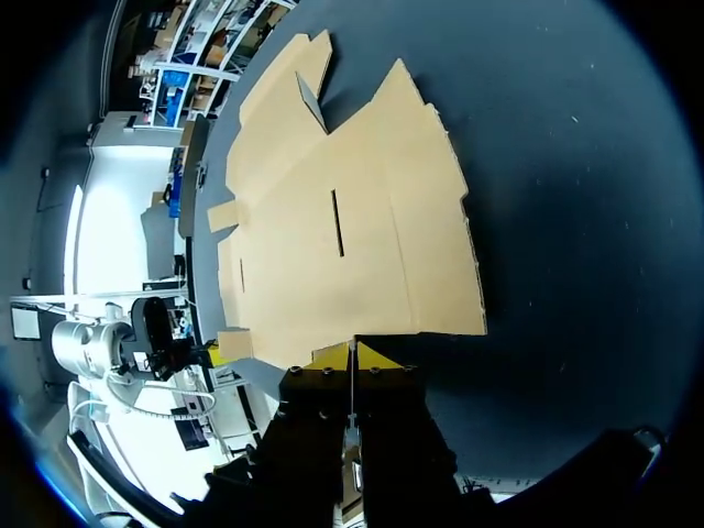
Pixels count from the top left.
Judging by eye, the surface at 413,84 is 8.4 cm from the camera.
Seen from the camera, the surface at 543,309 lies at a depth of 6.6 cm.
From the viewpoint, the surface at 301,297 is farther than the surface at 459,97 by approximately 9.2 cm.
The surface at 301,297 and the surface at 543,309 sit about 15.8 cm from each other.
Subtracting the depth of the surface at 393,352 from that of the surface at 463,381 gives -2.8 cm.
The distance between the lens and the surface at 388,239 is 11.6 cm.
